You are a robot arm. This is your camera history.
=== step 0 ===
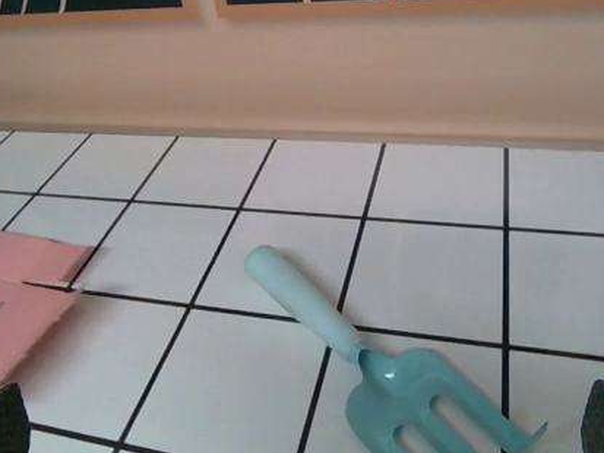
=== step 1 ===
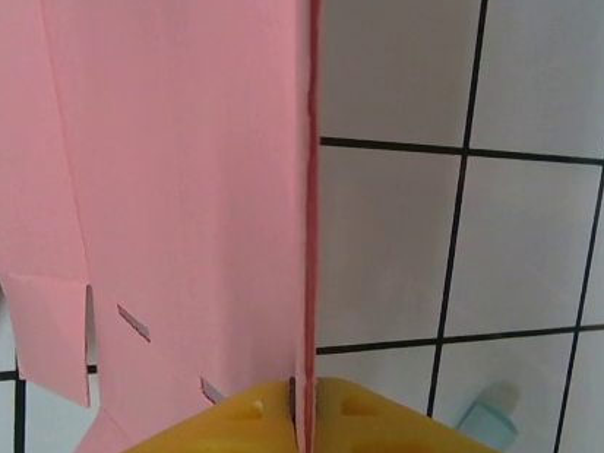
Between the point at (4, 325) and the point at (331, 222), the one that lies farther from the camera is the point at (331, 222).
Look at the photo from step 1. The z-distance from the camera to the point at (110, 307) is 19.3 cm.
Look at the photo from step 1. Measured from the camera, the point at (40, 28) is 17.7 cm away.
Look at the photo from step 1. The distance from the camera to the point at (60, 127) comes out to 18.7 cm.
